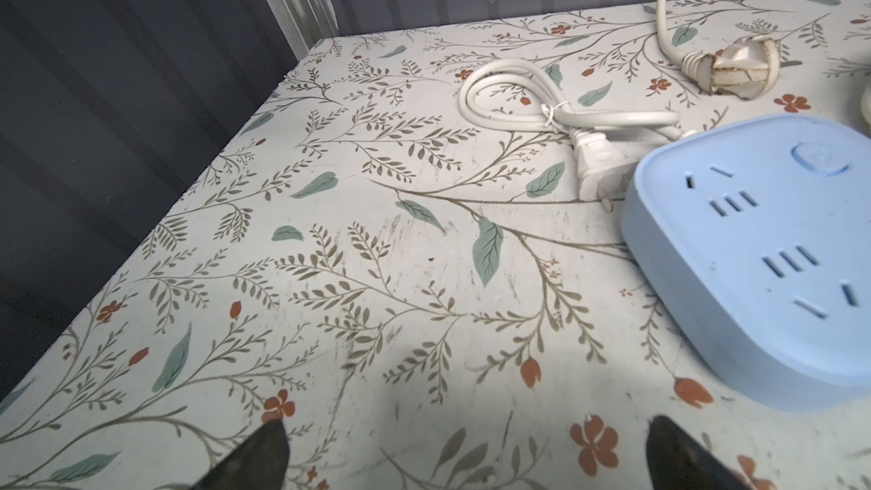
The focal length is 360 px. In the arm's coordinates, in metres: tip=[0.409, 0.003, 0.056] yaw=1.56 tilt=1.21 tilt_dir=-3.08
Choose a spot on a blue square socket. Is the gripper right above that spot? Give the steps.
Blue square socket: pixel (803, 255)
Going straight down, the gripper lands at: (486, 476)
Offset right in the picture ≈ 0.111 m
Offset up in the picture ≈ 0.045 m
Picture right, in the arm's axes = (cos(yaw), sin(yaw)) = (cos(1.56), sin(1.56)) = (0.011, 1.000)
Picture up, in the arm's axes = (-sin(yaw), cos(yaw)) = (-1.000, 0.011)
Move = offset right × picture right + offset up × picture up = 0.111 × (0.011, 1.000) + 0.045 × (-1.000, 0.011) = (-0.044, 0.111) m
Target = tip + move = (0.409, 0.003) + (-0.044, 0.111) = (0.365, 0.114) m
Distance to move = √((-0.044)² + 0.111²) = 0.119 m
Lined up (within 0.02 m)? 0.119 ≥ 0.02, so no
